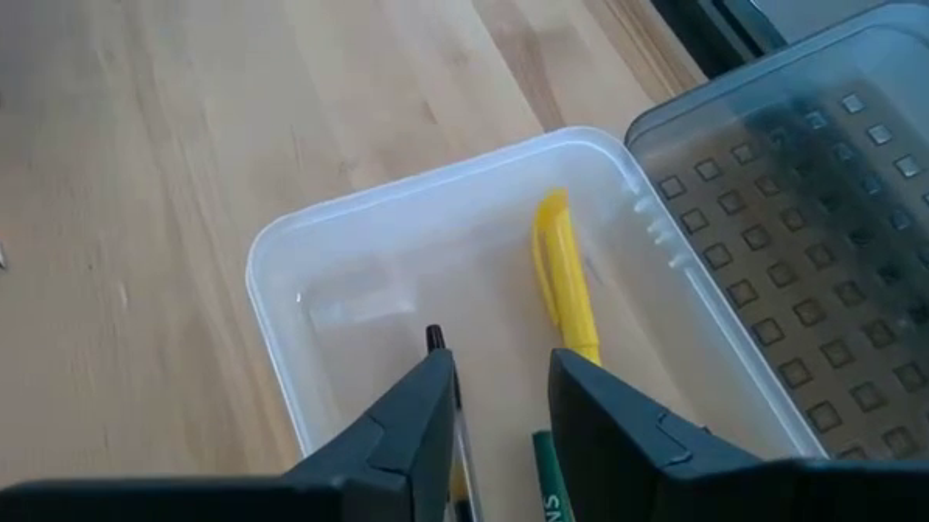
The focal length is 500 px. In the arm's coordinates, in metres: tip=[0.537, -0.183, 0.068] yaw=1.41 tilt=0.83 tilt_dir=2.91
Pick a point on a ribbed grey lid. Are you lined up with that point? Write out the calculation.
Ribbed grey lid: pixel (817, 202)
Going straight down, the gripper lands at: (468, 425)
Offset right in the image ≈ 0.140 m
Offset up in the image ≈ 0.087 m
Image right, in the arm's axes = (cos(yaw), sin(yaw)) = (cos(1.41), sin(1.41)) = (0.160, 0.987)
Image up, in the arm's axes = (-sin(yaw), cos(yaw)) = (-0.987, 0.160)
Move = offset right × image right + offset up × image up = 0.140 × (0.160, 0.987) + 0.087 × (-0.987, 0.160) = (-0.063, 0.152) m
Goal = tip + move = (0.537, -0.183) + (-0.063, 0.152) = (0.474, -0.031) m
Distance to move = √((-0.063)² + 0.152²) = 0.165 m
Lined up (within 0.02 m)? 0.165 ≥ 0.02, so no
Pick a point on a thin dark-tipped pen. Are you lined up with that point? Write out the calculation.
Thin dark-tipped pen: pixel (466, 473)
Going straight down, the gripper lands at: (468, 425)
Offset right in the image ≈ -0.002 m
Offset up in the image ≈ -0.015 m
Image right, in the arm's axes = (cos(yaw), sin(yaw)) = (cos(1.41), sin(1.41)) = (0.160, 0.987)
Image up, in the arm's axes = (-sin(yaw), cos(yaw)) = (-0.987, 0.160)
Move = offset right × image right + offset up × image up = -0.002 × (0.160, 0.987) + (-0.015) × (-0.987, 0.160) = (0.014, -0.004) m
Goal = tip + move = (0.537, -0.183) + (0.014, -0.004) = (0.551, -0.187) m
Distance to move = √(0.014² + (-0.004)²) = 0.015 m
Lined up (within 0.02 m)? 0.015 < 0.02, so yes
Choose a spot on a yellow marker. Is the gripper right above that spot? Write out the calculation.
Yellow marker: pixel (566, 283)
Going straight down, the gripper lands at: (468, 425)
Offset right in the image ≈ 0.035 m
Offset up in the image ≈ 0.049 m
Image right, in the arm's axes = (cos(yaw), sin(yaw)) = (cos(1.41), sin(1.41)) = (0.160, 0.987)
Image up, in the arm's axes = (-sin(yaw), cos(yaw)) = (-0.987, 0.160)
Move = offset right × image right + offset up × image up = 0.035 × (0.160, 0.987) + 0.049 × (-0.987, 0.160) = (-0.043, 0.042) m
Goal = tip + move = (0.537, -0.183) + (-0.043, 0.042) = (0.494, -0.141) m
Distance to move = √((-0.043)² + 0.042²) = 0.060 m
Lined up (within 0.02 m)? 0.060 ≥ 0.02, so no
